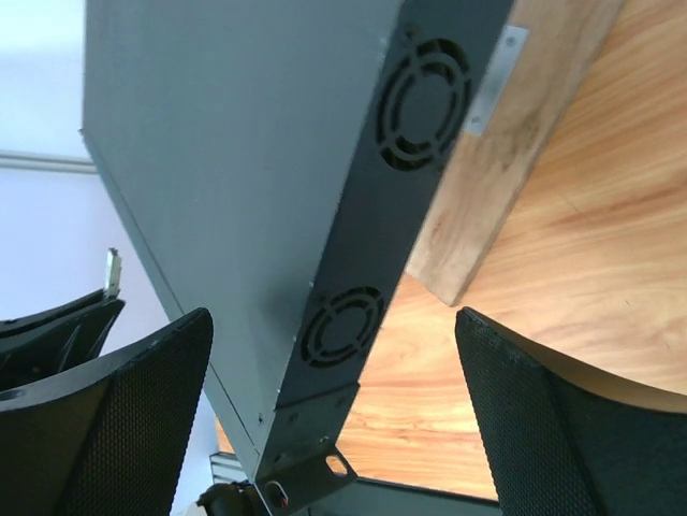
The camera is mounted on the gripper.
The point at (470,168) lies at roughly 16.7 inches from the camera.
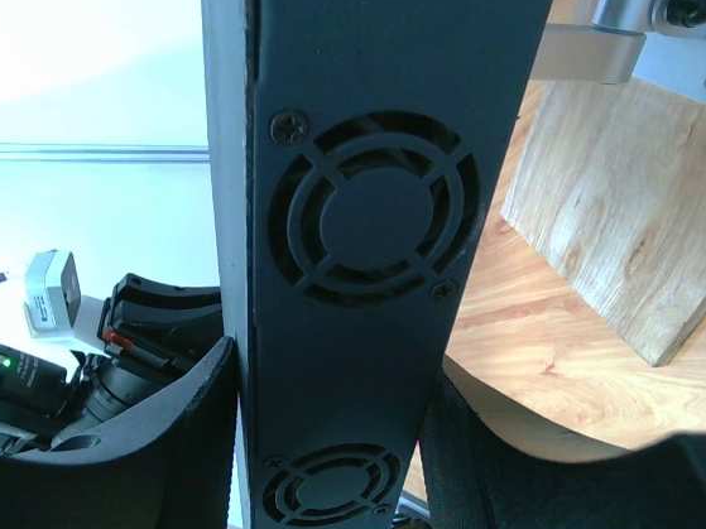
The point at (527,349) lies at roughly 20.2 inches from the camera.
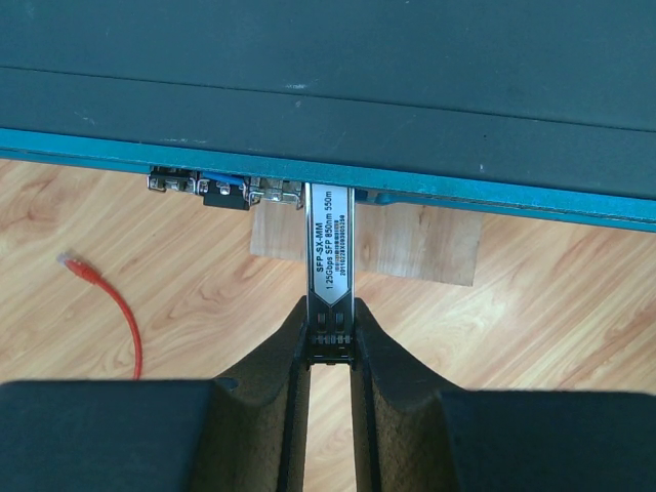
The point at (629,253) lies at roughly 15.7 inches from the camera.
